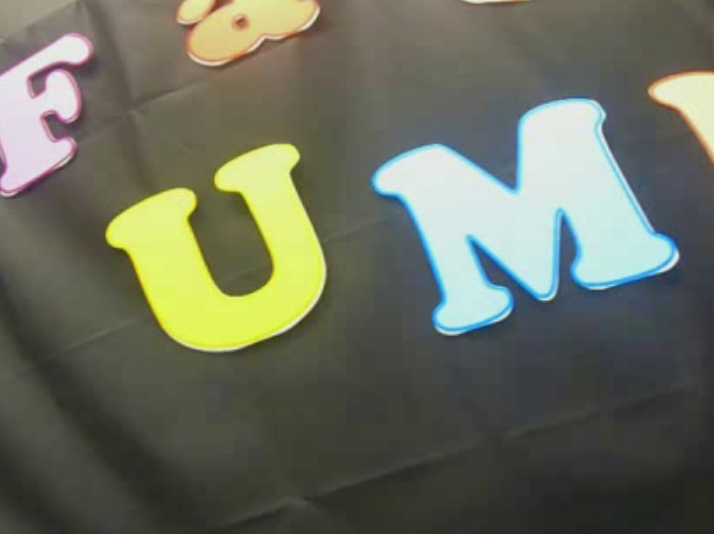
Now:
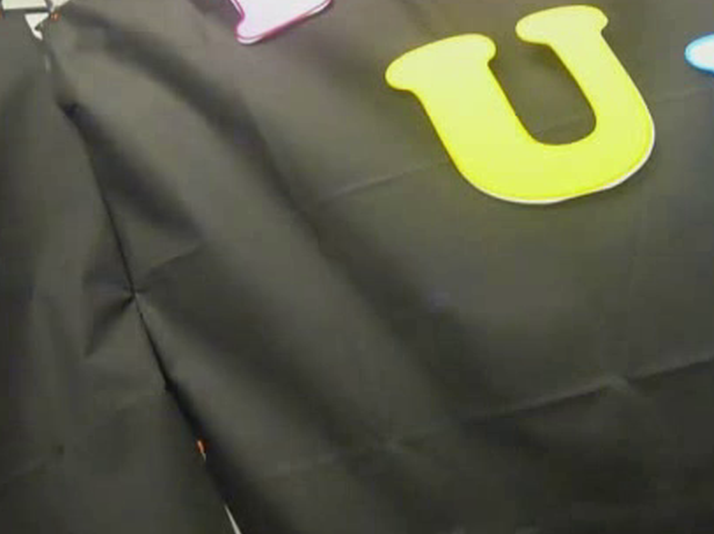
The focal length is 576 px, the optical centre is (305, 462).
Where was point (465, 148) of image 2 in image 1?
[164, 304]
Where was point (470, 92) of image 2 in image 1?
[171, 248]
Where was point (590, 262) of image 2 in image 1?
[266, 399]
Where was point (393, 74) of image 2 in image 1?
[111, 233]
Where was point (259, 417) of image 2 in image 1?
out of view
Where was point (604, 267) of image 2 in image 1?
[278, 402]
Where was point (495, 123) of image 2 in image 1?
[190, 278]
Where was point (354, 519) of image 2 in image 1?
out of view
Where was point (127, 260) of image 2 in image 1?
out of view
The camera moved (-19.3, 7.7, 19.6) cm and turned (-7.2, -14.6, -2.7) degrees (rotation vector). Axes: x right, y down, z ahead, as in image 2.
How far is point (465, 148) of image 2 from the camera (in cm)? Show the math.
Same point in image 1: (164, 304)
Lens distortion: too large to triangulate
Estimated depth ≈ 62.5 cm
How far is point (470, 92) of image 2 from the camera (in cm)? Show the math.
Same point in image 1: (171, 248)
Lens distortion: too large to triangulate
Estimated depth ≈ 58.5 cm
